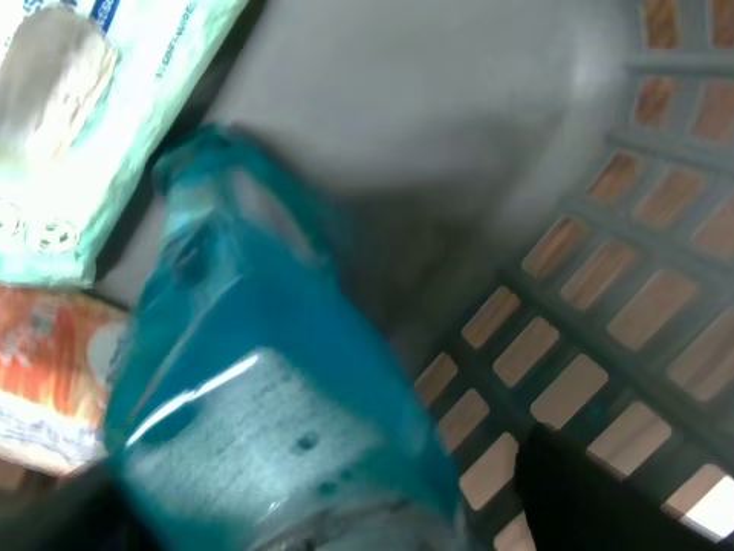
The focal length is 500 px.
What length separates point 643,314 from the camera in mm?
155

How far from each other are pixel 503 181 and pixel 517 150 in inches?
0.49

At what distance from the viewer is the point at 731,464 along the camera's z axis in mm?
121

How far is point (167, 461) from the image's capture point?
65 millimetres

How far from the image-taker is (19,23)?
4.55 inches

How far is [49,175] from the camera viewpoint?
5.37 inches

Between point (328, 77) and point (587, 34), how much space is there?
3.74 inches

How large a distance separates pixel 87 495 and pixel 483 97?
0.551ft

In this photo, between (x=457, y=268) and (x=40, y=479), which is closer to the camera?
(x=40, y=479)

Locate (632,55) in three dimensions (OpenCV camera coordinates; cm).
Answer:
(9.5, -7.9, 18.1)

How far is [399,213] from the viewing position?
19.0 cm

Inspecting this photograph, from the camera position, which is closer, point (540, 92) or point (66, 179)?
point (66, 179)

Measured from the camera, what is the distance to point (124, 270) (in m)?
0.170

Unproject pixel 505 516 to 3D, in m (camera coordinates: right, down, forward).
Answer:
(0.044, 0.076, 0.158)

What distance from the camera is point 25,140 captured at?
0.129 m

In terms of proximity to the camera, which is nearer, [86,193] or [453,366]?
[86,193]

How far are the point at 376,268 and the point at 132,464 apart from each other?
0.139m

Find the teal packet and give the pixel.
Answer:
[265,381]
